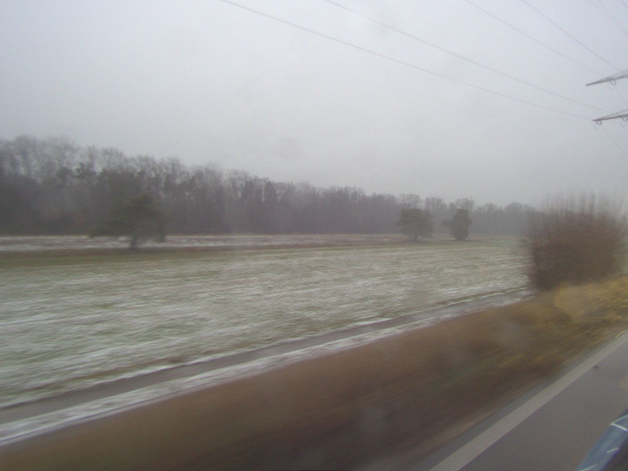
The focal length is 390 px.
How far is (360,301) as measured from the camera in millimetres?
23245

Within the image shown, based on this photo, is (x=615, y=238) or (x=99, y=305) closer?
(x=615, y=238)

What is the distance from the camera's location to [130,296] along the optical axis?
78.0 ft

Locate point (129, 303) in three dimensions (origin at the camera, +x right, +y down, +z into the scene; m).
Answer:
(-10.42, 3.68, 21.91)

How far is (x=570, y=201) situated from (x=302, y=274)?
870 inches

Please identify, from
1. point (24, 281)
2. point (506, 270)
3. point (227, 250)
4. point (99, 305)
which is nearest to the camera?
point (99, 305)

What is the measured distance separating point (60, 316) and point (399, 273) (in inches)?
1070

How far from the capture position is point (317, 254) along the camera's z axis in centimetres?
5797

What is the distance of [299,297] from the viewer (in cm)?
2428

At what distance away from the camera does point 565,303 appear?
7.73 metres

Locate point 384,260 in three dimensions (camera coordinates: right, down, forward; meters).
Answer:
(9.22, 3.14, 50.78)

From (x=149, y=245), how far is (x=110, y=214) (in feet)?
28.4

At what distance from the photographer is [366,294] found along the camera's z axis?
25.7 meters

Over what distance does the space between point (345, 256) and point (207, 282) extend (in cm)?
2970

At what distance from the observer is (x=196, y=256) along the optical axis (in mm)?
50367

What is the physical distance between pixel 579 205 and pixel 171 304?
1996 centimetres

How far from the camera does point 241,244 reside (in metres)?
71.8

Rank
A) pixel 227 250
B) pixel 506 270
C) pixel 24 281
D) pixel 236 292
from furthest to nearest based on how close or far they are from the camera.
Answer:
pixel 227 250, pixel 506 270, pixel 24 281, pixel 236 292

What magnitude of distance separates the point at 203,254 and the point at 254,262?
11.7 metres

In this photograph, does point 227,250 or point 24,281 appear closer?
point 24,281

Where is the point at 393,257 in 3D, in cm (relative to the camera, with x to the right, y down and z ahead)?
(1148, 303, 5615)

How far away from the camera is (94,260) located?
140ft

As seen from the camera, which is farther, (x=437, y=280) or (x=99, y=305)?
(x=437, y=280)
